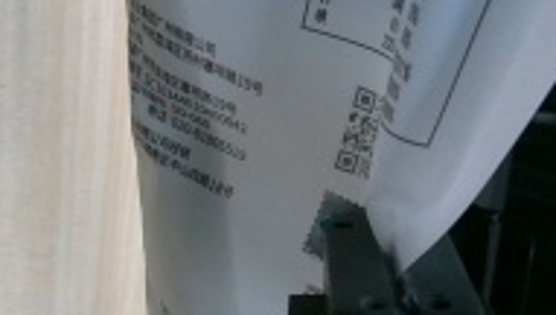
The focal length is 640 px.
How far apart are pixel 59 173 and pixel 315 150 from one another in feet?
0.555

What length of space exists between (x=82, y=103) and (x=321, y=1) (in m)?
0.181

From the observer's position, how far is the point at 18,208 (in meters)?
0.238

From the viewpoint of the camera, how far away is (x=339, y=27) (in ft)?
0.316

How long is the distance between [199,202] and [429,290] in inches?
2.51

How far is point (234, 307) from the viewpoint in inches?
5.69

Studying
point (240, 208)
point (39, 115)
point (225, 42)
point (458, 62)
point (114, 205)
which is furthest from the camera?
point (114, 205)

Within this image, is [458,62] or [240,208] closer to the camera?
[458,62]

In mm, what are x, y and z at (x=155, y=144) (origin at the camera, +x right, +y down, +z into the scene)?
(-25, -2, 134)

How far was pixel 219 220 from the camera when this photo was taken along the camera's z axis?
13.2cm

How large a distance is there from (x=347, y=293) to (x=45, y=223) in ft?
0.637

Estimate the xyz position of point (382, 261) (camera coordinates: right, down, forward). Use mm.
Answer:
(15, 15, 88)

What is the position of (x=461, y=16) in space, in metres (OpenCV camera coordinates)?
(0.022, -0.017, 0.077)

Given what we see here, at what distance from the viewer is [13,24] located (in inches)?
9.11

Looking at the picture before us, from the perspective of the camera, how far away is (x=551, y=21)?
7.4cm

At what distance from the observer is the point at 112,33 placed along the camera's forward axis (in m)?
0.266

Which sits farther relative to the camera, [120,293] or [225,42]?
[120,293]

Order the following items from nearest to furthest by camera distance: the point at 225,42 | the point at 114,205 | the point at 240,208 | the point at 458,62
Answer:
the point at 458,62 → the point at 225,42 → the point at 240,208 → the point at 114,205

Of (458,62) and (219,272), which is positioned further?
(219,272)

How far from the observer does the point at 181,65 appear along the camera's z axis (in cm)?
11.4

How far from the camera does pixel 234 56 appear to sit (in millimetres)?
106

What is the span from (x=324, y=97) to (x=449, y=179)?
2.6 centimetres
